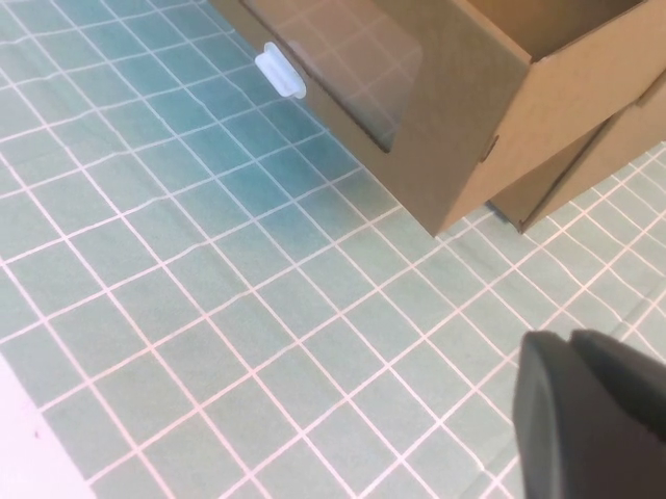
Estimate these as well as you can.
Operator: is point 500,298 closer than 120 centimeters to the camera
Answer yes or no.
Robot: yes
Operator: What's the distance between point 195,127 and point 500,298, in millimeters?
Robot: Approximately 274 millimeters.
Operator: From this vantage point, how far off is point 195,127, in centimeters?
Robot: About 50.0 centimeters.
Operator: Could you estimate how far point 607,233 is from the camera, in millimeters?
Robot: That's 572 millimeters.
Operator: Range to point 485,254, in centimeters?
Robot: Looks like 50.8 centimeters.
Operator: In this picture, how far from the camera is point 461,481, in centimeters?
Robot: 38.0 centimeters.
